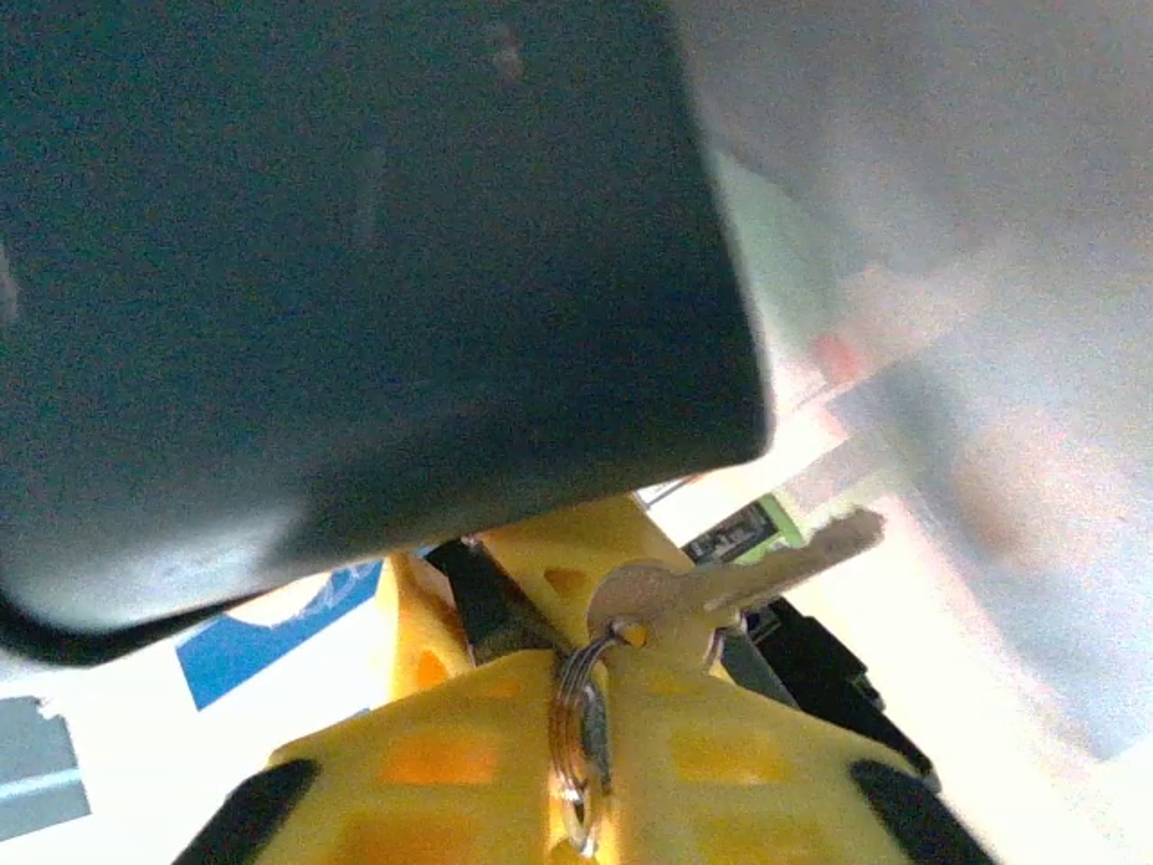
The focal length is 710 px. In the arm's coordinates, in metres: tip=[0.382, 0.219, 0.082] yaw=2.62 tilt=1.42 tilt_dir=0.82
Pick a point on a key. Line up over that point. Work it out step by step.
Key: at (681, 611)
Going straight down, the gripper lands at: (1068, 389)
Offset right in the picture ≈ 0.005 m, after correcting for the viewing angle (in raw pixels, the point is left of the landing spot)
Offset up in the picture ≈ -0.012 m
Picture right, in the arm's axes = (cos(yaw), sin(yaw)) = (cos(2.62), sin(2.62)) = (-0.867, 0.498)
Picture up, in the arm's axes = (-sin(yaw), cos(yaw)) = (-0.498, -0.867)
Move = offset right × picture right + offset up × picture up = 0.005 × (-0.867, 0.498) + (-0.012) × (-0.498, -0.867) = (0.002, 0.013) m
Target = tip + move = (0.382, 0.219) + (0.002, 0.013) = (0.384, 0.232) m
Length of the move = √(0.002² + 0.013²) = 0.013 m
Already lined up (within 0.02 m)? 0.013 < 0.02, so yes
